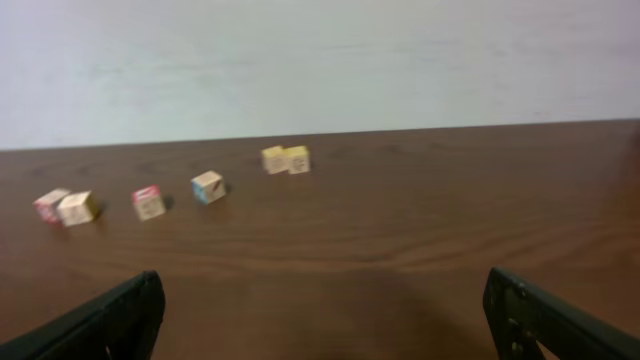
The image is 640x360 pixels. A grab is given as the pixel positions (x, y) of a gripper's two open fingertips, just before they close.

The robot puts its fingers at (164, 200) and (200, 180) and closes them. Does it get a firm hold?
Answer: No

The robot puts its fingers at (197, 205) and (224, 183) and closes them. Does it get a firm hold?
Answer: Yes

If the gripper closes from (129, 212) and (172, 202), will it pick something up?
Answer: Yes

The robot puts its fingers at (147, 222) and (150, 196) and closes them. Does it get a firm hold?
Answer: Yes

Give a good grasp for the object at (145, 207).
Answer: [[137, 226], [163, 192]]

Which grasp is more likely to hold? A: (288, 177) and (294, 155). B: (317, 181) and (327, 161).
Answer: A

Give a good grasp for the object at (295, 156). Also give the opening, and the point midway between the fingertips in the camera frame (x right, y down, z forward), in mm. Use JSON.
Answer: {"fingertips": [[256, 170], [314, 159]], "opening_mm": 89, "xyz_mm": [-48, -21, 494]}

